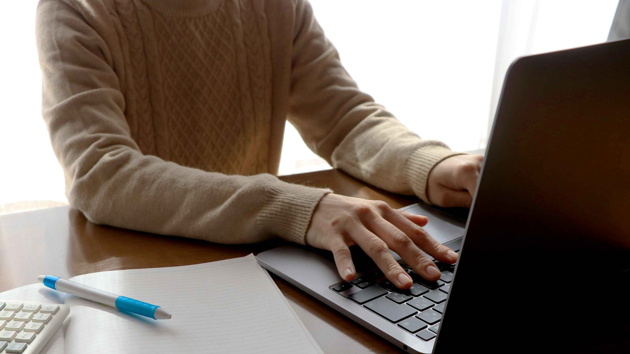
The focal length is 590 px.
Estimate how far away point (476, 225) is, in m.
0.383
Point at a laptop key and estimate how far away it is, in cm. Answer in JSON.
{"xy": [390, 310], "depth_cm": 49.8}
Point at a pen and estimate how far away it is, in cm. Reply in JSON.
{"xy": [105, 297], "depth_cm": 50.7}
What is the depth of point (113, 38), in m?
0.860
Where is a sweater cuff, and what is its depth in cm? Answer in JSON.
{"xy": [290, 209], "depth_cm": 63.7}
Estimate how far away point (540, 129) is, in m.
0.371
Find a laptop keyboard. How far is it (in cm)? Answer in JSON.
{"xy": [402, 301], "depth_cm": 50.9}
